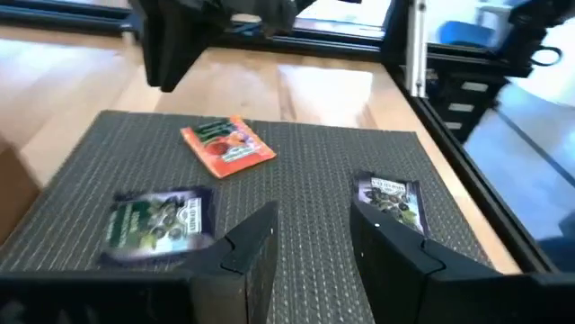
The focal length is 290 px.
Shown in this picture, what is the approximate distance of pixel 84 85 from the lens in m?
0.340

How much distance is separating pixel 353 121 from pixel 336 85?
3.62 inches

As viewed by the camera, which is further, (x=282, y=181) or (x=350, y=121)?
(x=350, y=121)

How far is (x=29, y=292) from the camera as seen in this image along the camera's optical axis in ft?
0.117

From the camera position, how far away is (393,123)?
373 millimetres

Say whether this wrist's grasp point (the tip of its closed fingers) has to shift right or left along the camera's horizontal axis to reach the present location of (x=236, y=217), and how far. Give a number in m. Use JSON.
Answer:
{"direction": "left", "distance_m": 0.053}

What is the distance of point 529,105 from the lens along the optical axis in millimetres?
2403

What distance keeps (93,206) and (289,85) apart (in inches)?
11.07

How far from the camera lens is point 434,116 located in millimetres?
397

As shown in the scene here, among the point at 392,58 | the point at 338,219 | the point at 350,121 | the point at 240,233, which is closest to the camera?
the point at 240,233

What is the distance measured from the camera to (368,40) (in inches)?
20.76

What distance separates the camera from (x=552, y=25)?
19.00 inches

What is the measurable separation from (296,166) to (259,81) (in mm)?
176

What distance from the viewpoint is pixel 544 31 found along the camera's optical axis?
490mm

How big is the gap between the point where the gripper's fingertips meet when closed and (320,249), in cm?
12.0

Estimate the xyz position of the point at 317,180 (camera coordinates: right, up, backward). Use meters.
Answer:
(0.026, -0.014, -0.275)

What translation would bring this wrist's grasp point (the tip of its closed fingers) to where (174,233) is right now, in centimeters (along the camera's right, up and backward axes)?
(-9.4, -3.0, -10.0)

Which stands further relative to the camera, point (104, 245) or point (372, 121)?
point (372, 121)

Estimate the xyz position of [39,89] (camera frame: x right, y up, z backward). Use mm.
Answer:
(-282, 85, -322)

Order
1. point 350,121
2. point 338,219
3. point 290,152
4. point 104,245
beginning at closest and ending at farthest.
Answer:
point 104,245
point 338,219
point 290,152
point 350,121

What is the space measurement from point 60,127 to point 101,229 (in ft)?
0.469

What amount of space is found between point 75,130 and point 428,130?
1.336ft

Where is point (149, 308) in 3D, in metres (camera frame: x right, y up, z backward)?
(-0.018, -0.018, -0.036)

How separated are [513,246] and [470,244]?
4.3 centimetres

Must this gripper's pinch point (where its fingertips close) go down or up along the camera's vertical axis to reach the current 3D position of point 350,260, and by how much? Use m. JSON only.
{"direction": "down", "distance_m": 0.052}

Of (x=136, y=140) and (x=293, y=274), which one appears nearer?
(x=293, y=274)

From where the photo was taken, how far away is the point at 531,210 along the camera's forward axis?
145.6 centimetres
